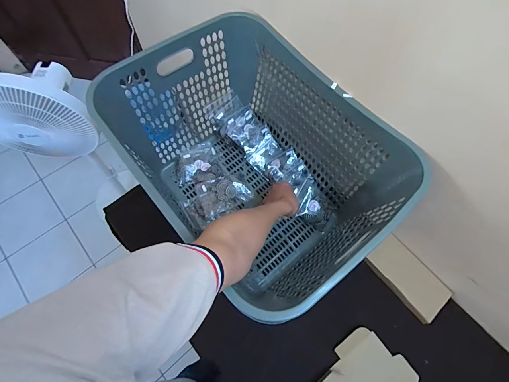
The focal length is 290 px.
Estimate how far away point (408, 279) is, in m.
0.71
